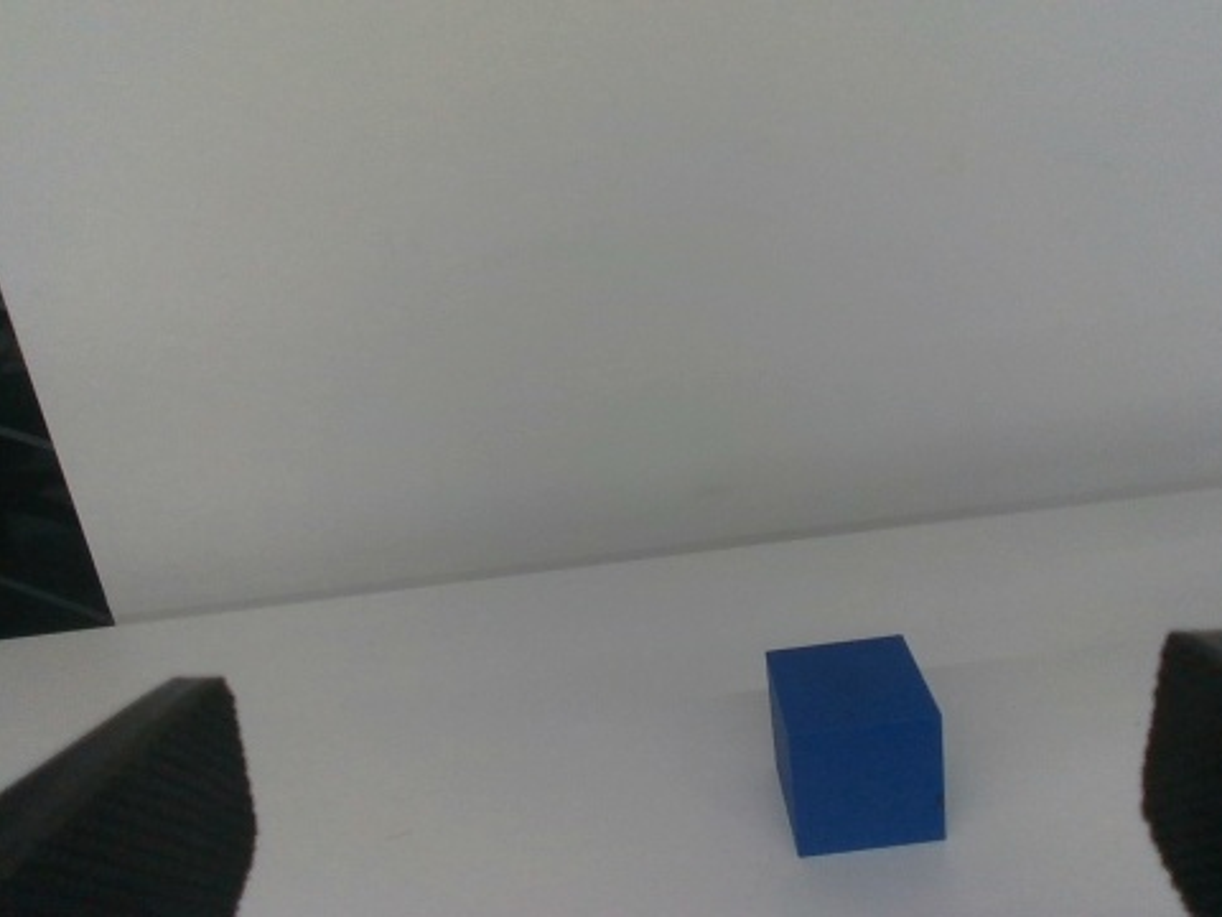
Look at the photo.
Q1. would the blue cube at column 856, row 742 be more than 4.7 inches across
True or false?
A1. false

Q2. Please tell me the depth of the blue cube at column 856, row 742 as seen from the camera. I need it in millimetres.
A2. 371

